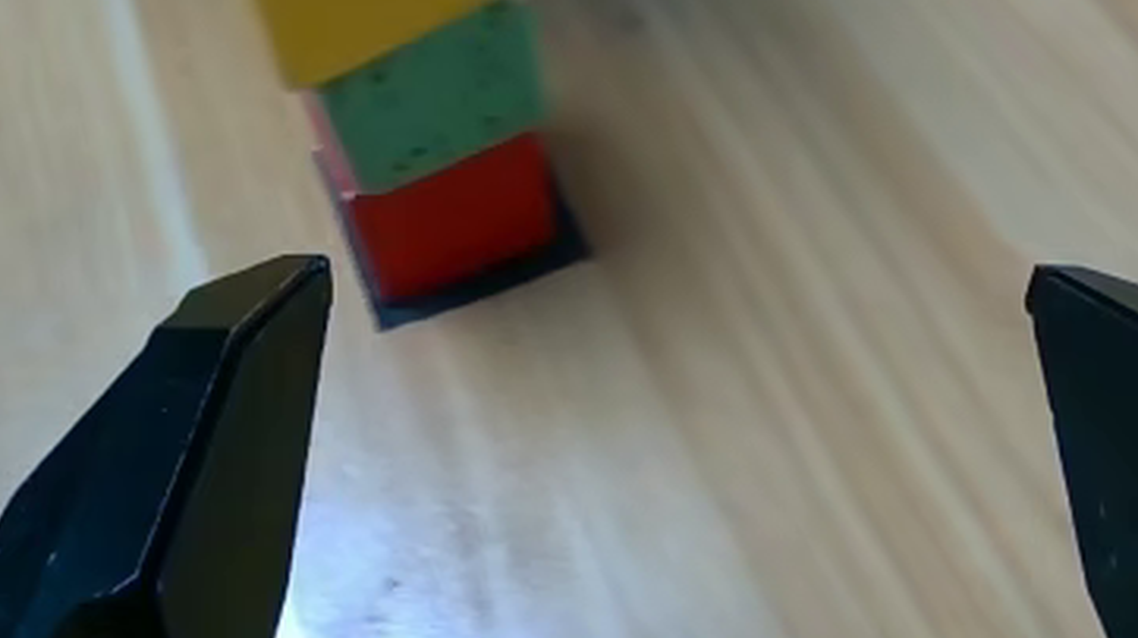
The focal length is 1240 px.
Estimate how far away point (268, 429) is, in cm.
10.7
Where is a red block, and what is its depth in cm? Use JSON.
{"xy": [438, 231], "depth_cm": 25.3}
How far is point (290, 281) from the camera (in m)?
0.12
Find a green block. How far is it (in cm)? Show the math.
Pixel: (438, 102)
Opposite edges: (339, 147), (536, 54)
Size in the image = √((536 - 339)² + (147 - 54)²) = 218 px
Real size ≈ 3.9 cm
Depth = focal length · real size / size in the image = 1240 · 3.9 / 218 = 22.2 cm
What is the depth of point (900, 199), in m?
0.27
